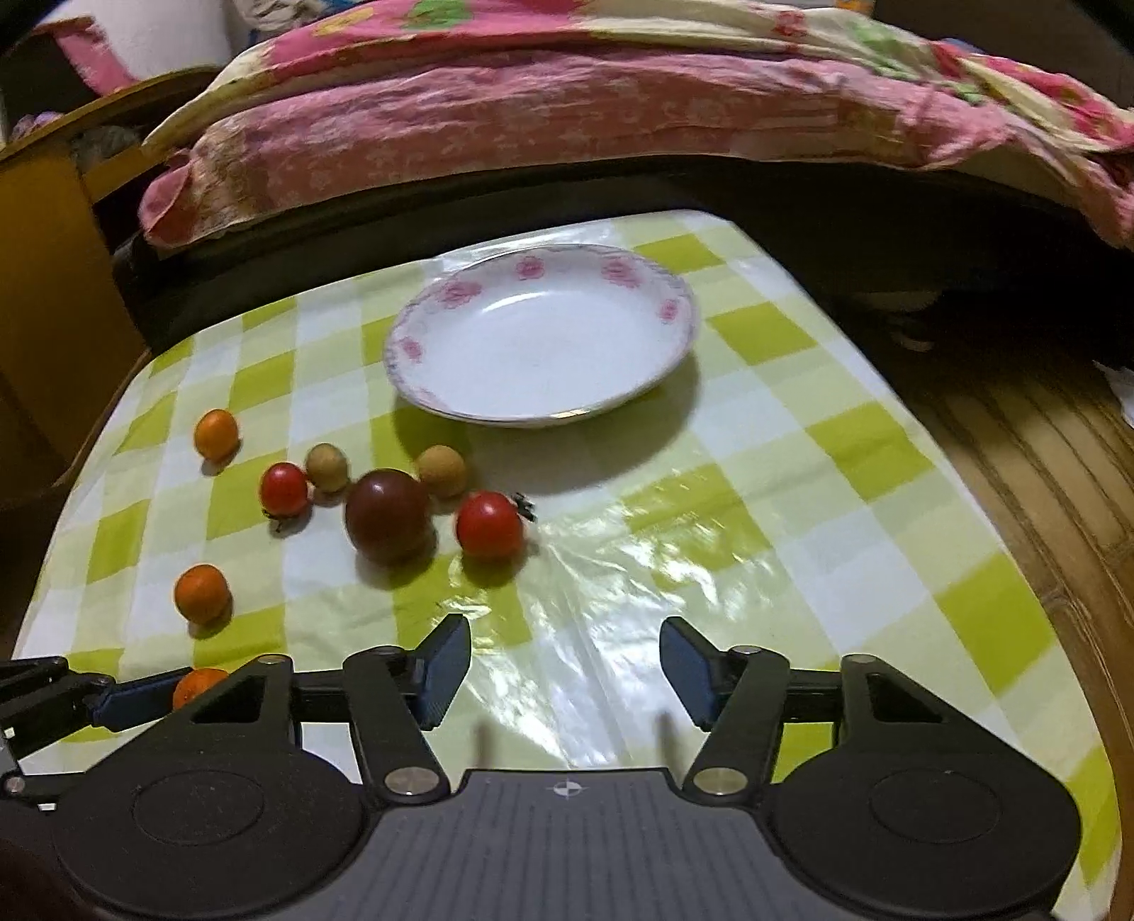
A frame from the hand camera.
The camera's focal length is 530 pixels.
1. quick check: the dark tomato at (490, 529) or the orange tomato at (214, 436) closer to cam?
the dark tomato
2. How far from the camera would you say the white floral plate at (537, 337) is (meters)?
0.327 meters
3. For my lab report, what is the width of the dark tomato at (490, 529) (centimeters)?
3.0 centimeters
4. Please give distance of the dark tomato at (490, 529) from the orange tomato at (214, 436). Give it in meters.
0.209 meters
